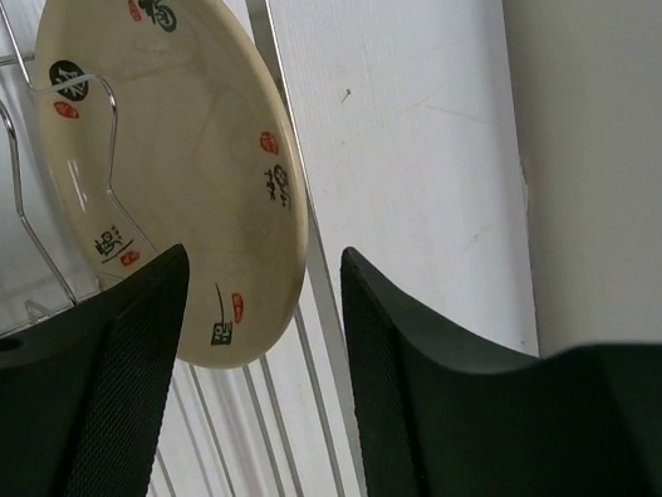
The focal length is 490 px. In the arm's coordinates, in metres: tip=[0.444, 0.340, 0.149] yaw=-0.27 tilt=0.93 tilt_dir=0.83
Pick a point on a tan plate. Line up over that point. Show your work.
Tan plate: pixel (206, 166)
Where the gripper would land: (230, 245)
Offset right in the picture ≈ -0.005 m
Offset up in the picture ≈ 0.027 m
Picture right, in the arm's axes = (cos(yaw), sin(yaw)) = (cos(-0.27), sin(-0.27)) = (0.964, -0.267)
Picture up, in the arm's axes = (-sin(yaw), cos(yaw)) = (0.267, 0.964)
Move = offset right × picture right + offset up × picture up = -0.005 × (0.964, -0.267) + 0.027 × (0.267, 0.964) = (0.002, 0.027) m
Goal = tip + move = (0.444, 0.340) + (0.002, 0.027) = (0.446, 0.367) m
Distance to move = √(0.002² + 0.027²) = 0.027 m
Lined up to begin with (within 0.02 m)? 0.027 ≥ 0.02, so no
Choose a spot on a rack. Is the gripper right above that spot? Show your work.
Rack: pixel (196, 386)
Where the gripper would land: (230, 245)
Offset right in the picture ≈ 0.030 m, after correcting for the viewing angle (in raw pixels, the point is left of the landing spot)
Offset up in the picture ≈ -0.105 m
Picture right, in the arm's axes = (cos(yaw), sin(yaw)) = (cos(-0.27), sin(-0.27)) = (0.964, -0.267)
Picture up, in the arm's axes = (-sin(yaw), cos(yaw)) = (0.267, 0.964)
Move = offset right × picture right + offset up × picture up = 0.030 × (0.964, -0.267) + (-0.105) × (0.267, 0.964) = (0.001, -0.109) m
Goal = tip + move = (0.444, 0.340) + (0.001, -0.109) = (0.445, 0.231) m
Distance to move = √(0.001² + (-0.109)²) = 0.109 m
Lined up (within 0.02 m)? 0.109 ≥ 0.02, so no
